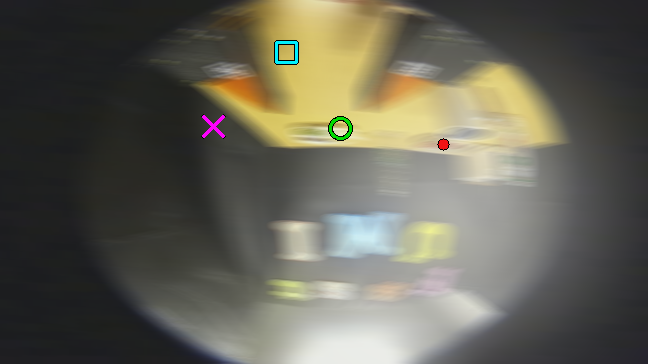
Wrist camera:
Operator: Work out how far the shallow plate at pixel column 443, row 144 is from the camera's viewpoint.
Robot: 50.5 centimetres
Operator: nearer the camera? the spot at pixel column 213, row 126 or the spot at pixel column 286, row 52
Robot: the spot at pixel column 286, row 52
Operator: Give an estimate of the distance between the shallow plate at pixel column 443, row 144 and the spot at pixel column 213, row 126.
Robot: 98.3 centimetres
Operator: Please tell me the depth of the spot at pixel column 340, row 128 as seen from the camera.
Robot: 42.8 centimetres
